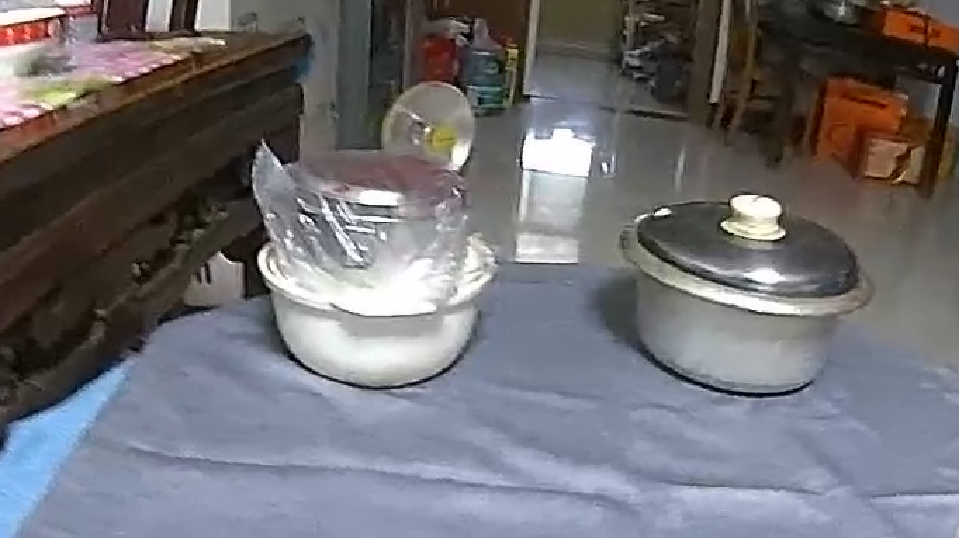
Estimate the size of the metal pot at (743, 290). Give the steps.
Actual size ≈ 16.2 cm
Edge pixels: (735, 197), (762, 392)
Size in pixels = √((762 − 735)² + (392 − 197)²) = 197 px
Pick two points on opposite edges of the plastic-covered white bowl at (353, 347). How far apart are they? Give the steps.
Actual size ≈ 15.4 cm
Edge pixels: (274, 317), (478, 313)
Size in pixels = √((478 − 274)² + (317 − 313)²) = 204 px
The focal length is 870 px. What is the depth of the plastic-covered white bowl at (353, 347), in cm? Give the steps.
Depth = focal length × actual size ÷ size in pixels = 870 × 15.4 ÷ 204 = 65.7 cm
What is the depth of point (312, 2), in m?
2.309
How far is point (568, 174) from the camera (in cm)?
335.5
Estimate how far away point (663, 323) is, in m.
0.695
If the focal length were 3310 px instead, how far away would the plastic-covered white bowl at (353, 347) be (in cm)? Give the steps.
Depth = focal length × actual size ÷ size in pixels = 3310 × 15.4 ÷ 204 = 249.9 cm
